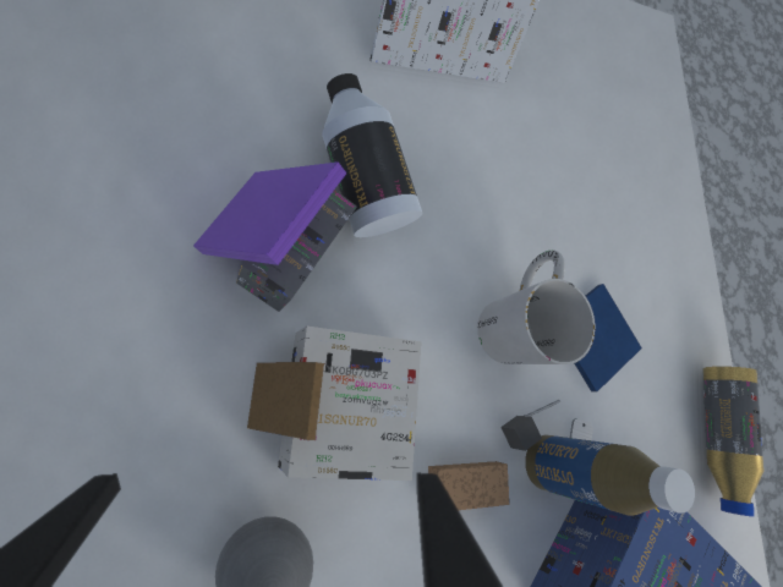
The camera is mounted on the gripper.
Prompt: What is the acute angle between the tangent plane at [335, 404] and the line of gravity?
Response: 90°

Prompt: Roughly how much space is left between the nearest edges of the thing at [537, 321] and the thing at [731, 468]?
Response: 9 inches

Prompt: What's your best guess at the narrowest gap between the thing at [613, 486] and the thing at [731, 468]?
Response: 7 inches

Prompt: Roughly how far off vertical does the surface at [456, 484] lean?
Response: 90°

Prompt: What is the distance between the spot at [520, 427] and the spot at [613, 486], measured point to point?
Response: 4 inches

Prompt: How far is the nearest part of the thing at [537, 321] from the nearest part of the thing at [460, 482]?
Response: 4 inches

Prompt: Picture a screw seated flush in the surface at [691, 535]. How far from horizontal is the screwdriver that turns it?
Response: 90°

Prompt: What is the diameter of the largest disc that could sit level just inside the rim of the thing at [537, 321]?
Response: 3 inches

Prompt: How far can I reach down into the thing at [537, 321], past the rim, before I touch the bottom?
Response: 3 inches

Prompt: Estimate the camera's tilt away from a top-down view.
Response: 24°

